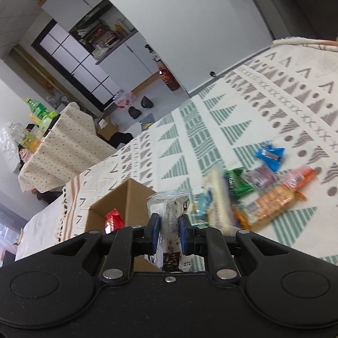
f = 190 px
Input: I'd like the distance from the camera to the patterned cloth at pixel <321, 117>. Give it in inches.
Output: The patterned cloth at pixel <321, 117> sits about 10.4 inches away.
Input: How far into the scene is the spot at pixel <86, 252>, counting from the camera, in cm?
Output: The camera is 6.9 centimeters from the spot at pixel <86, 252>.
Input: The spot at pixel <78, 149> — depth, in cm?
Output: The camera is 88.3 centimeters from the spot at pixel <78, 149>.
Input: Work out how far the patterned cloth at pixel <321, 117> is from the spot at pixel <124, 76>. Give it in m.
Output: That's roughly 2.595 meters.
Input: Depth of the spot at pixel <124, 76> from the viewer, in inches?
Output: I'd say 94.7 inches.
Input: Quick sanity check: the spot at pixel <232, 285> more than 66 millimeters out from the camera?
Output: No
